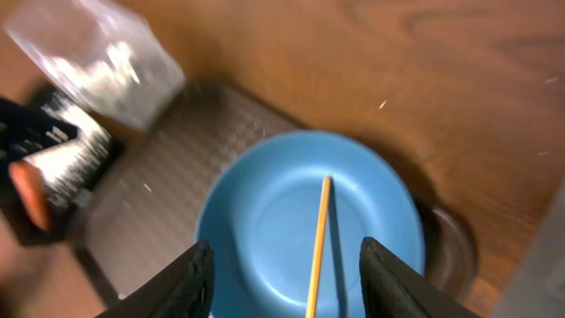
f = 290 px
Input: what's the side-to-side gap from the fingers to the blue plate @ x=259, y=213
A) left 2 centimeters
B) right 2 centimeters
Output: A) left 2 centimeters
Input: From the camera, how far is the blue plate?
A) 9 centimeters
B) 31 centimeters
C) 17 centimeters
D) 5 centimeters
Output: B) 31 centimeters
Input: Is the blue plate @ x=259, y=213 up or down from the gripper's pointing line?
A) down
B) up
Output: A) down
